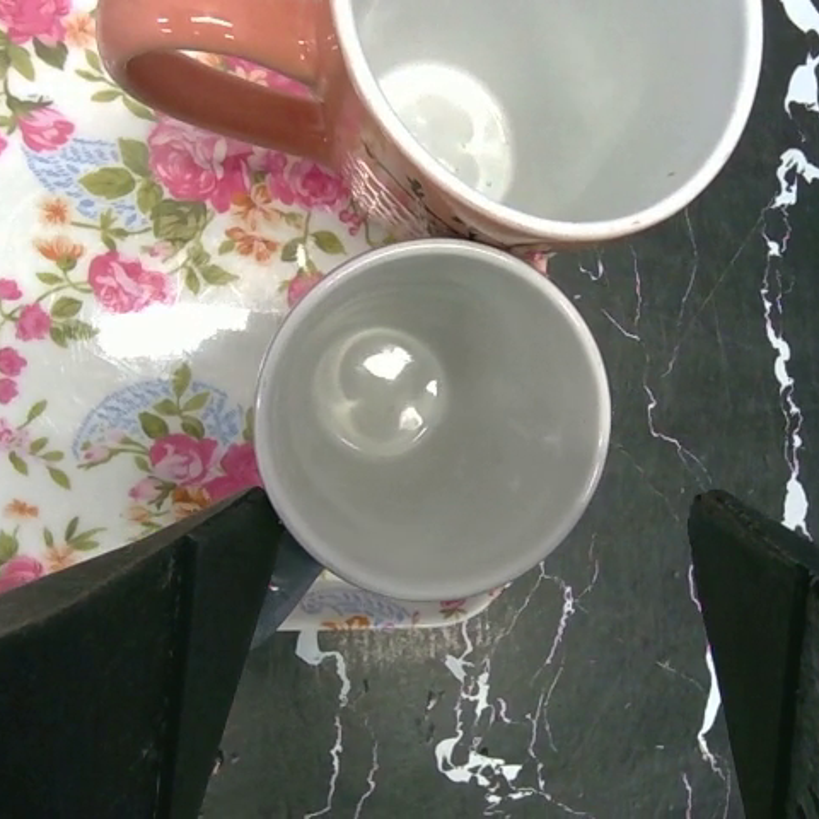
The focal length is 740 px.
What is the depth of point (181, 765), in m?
0.106
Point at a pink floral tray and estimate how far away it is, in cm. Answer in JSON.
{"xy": [62, 251], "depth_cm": 19.3}
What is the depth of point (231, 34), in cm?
12.8
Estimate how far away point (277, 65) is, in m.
0.133
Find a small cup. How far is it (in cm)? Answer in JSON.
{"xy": [434, 405], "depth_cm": 19.8}
